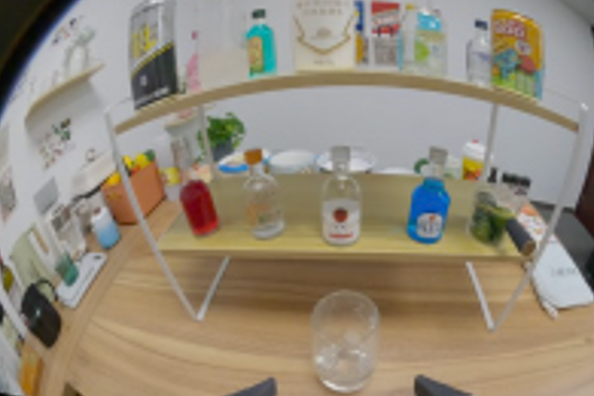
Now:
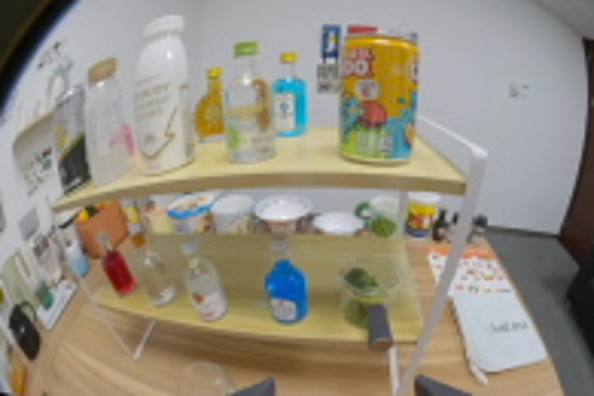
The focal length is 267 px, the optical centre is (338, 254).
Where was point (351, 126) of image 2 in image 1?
[512, 68]
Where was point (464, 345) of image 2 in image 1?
[534, 285]
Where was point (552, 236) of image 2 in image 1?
[569, 210]
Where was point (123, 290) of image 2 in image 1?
[204, 230]
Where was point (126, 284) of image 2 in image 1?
[210, 222]
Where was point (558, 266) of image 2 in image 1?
[577, 239]
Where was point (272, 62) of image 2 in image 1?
hidden
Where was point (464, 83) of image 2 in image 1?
hidden
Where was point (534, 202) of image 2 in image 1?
[553, 176]
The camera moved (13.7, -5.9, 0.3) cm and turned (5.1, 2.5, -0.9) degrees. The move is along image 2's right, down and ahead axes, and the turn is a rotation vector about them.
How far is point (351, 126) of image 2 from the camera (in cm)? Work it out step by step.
Match in image 1: (512, 68)
Lens distortion: too large to triangulate
Depth ≈ 16.3 cm
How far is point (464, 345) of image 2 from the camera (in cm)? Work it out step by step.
Match in image 1: (534, 285)
Lens distortion: too large to triangulate
Depth ≈ 42.0 cm
